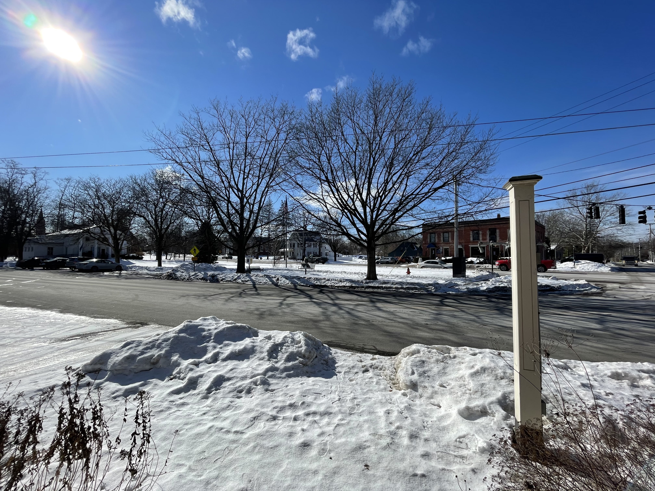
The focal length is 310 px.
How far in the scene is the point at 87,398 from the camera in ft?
10.8

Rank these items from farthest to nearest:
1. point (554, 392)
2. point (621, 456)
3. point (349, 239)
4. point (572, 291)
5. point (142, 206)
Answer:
point (142, 206)
point (349, 239)
point (572, 291)
point (554, 392)
point (621, 456)

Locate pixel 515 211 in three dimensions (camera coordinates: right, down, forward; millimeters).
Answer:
(1791, -326, 2979)

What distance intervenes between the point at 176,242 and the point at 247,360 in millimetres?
45749

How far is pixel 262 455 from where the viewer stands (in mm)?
2598

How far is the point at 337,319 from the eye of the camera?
8.73 metres

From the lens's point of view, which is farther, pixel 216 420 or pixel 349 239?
pixel 349 239

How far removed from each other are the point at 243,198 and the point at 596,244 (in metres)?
62.1

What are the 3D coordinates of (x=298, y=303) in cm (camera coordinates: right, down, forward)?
(-107, 217, 1167)

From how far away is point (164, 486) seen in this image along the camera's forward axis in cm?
222

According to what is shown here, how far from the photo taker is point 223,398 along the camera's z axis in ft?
11.6

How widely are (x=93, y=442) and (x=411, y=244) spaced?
70503mm

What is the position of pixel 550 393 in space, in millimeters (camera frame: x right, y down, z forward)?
(2593, 1717, 3625)

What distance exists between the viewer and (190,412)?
3252 millimetres

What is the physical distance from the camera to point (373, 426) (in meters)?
3.06

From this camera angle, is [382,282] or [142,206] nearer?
[382,282]

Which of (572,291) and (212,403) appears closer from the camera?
(212,403)

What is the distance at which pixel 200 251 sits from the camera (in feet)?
137

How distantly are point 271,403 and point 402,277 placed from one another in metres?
18.9

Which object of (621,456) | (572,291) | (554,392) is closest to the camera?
(621,456)

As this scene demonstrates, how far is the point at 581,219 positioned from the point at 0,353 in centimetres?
6580

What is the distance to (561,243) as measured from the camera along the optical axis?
5916 centimetres

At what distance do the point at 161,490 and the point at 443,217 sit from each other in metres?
18.3
